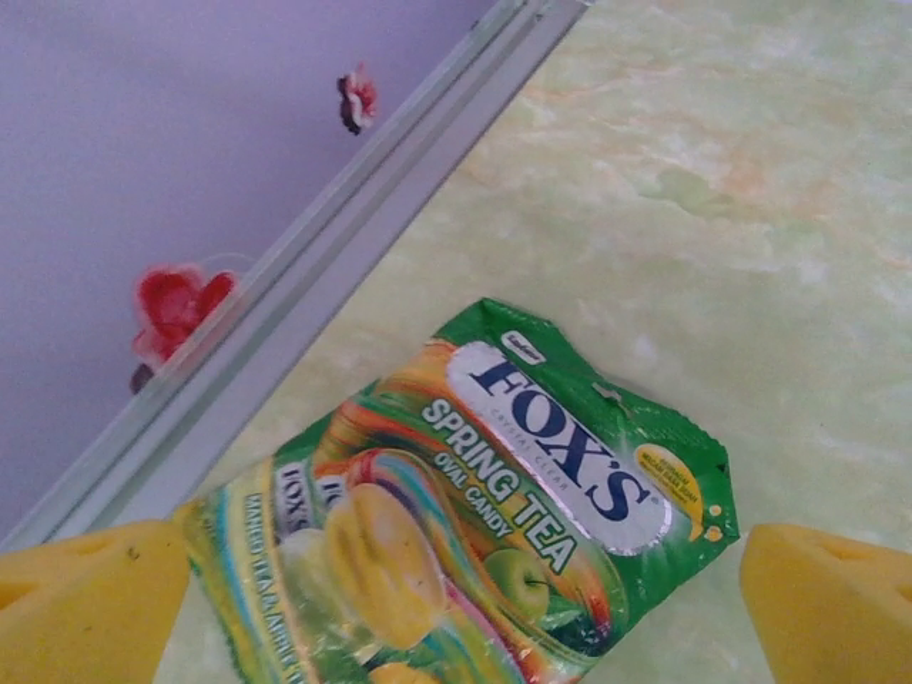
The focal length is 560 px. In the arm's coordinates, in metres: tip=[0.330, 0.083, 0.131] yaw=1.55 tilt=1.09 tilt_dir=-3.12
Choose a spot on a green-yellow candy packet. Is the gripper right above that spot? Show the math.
Green-yellow candy packet: pixel (570, 442)
Spot straight below the gripper: (484, 603)
Error right in the picture: about 0.031 m
Error up in the picture: about 0.053 m
Picture right, in the arm's axes = (cos(yaw), sin(yaw)) = (cos(1.55), sin(1.55)) = (0.021, 1.000)
Picture up, in the arm's axes = (-sin(yaw), cos(yaw)) = (-1.000, 0.021)
Move = error right * picture right + error up * picture up = 0.031 * (0.021, 1.000) + 0.053 * (-1.000, 0.021) = (-0.052, 0.032) m
Target = tip + move = (0.330, 0.083) + (-0.052, 0.032) = (0.278, 0.115) m
Length of the move = sqrt((-0.052)^2 + 0.032^2) = 0.061 m
Lined up (within 0.02 m)? 0.061 >= 0.02, so no
